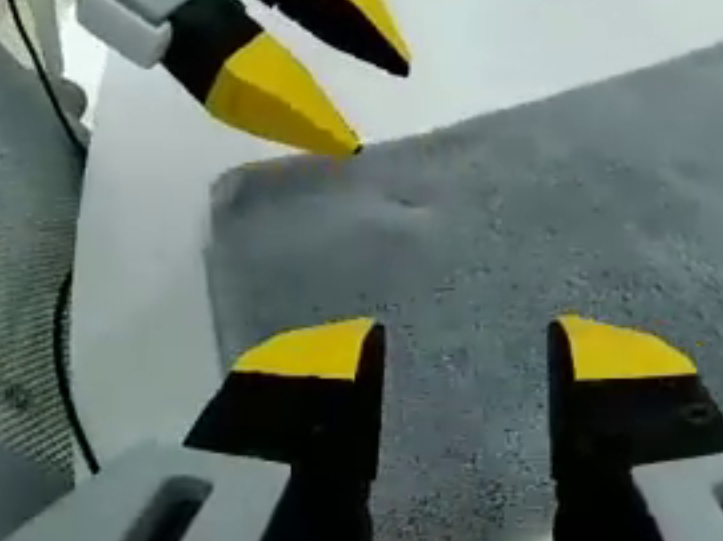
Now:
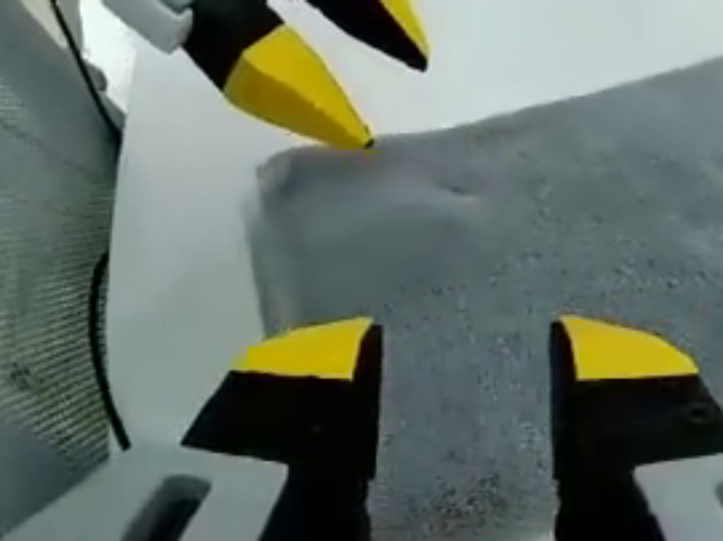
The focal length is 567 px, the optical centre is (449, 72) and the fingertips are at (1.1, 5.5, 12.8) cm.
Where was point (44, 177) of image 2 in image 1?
[25, 196]
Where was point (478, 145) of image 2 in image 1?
[430, 155]
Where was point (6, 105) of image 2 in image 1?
out of view
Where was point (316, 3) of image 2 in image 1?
[292, 15]
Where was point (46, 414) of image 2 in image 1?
[23, 432]
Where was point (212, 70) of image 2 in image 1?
[192, 83]
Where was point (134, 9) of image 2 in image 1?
[111, 24]
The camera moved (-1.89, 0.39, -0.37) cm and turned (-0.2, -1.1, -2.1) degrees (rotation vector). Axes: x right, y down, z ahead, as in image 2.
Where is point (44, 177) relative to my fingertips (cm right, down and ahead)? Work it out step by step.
Match in image 1: (25, 196)
Lens distortion: too large to triangulate
Estimated depth: about 22.6 cm
Right of the camera: about -20.2 cm
Down from the camera: about 5.2 cm
From the fingertips = (right, down, depth) - fingertips = (-20.2, 5.2, 22.6) - (1.1, 5.5, 12.8) = (-21.3, -0.3, 9.8) cm
Between the fingers? no
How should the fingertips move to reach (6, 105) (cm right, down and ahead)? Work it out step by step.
Match in image 1: out of view, so can't triangulate
Estimated depth: about 22.6 cm
Right of the camera: about -22.9 cm
Down from the camera: about 1.7 cm
From the fingertips = (right, down, depth) - fingertips = (-22.9, 1.7, 22.6) - (1.1, 5.5, 12.8) = (-24.0, -3.8, 9.8) cm
Between the fingers? no
